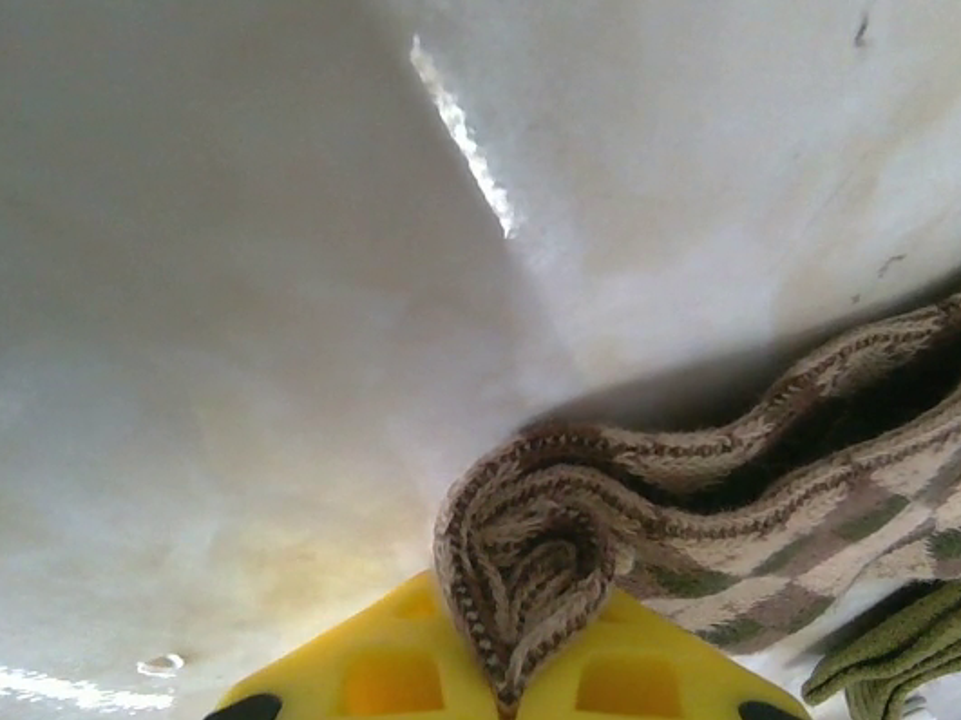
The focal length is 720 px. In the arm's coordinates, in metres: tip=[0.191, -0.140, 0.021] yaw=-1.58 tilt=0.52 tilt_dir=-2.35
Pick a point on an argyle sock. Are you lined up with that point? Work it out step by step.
Argyle sock: at (551, 554)
Spot straight below the gripper: (477, 548)
Offset right in the image: about 0.006 m
Offset up in the image: about 0.013 m
Image right, in the arm's axes = (cos(yaw), sin(yaw)) = (cos(-1.58), sin(-1.58)) = (-0.009, -1.000)
Image up, in the arm's axes = (-sin(yaw), cos(yaw)) = (1.000, -0.009)
Move = offset right * image right + offset up * image up = 0.006 * (-0.009, -1.000) + 0.013 * (1.000, -0.009) = (0.013, -0.006) m
Target = tip + move = (0.191, -0.140) + (0.013, -0.006) = (0.204, -0.146) m
Distance to move = sqrt(0.013^2 + (-0.006)^2) = 0.014 m
Lined up (within 0.02 m)? 0.014 < 0.02, so yes
